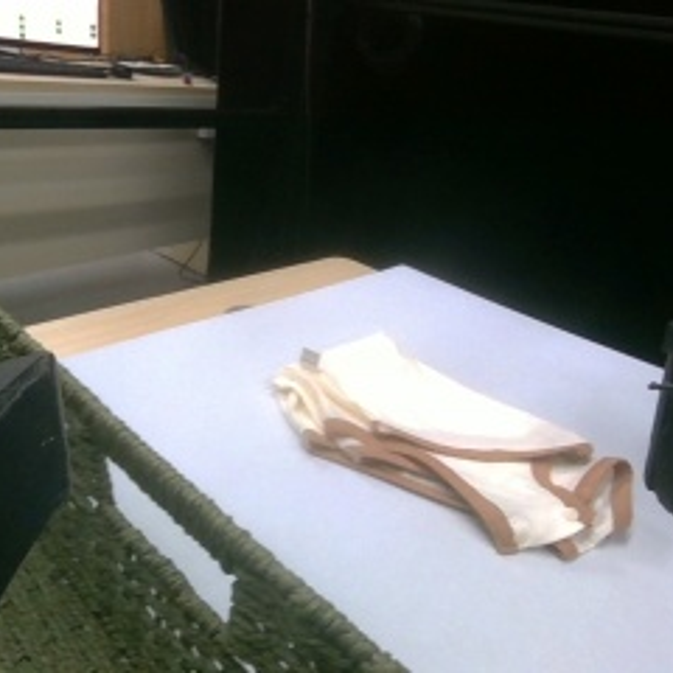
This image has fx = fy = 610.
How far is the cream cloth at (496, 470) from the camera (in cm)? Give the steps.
Actual size: about 24.3 cm
Endpoints: (291, 365), (613, 531)
Size in pixels = sqrt((613 - 291)^2 + (531 - 365)^2) = 362 px
Depth = focal length * actual size / size in pixels = 610 * 24.3 / 362 = 40.9 cm
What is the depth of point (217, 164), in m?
1.482
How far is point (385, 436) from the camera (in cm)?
42.3
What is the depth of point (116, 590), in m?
0.252
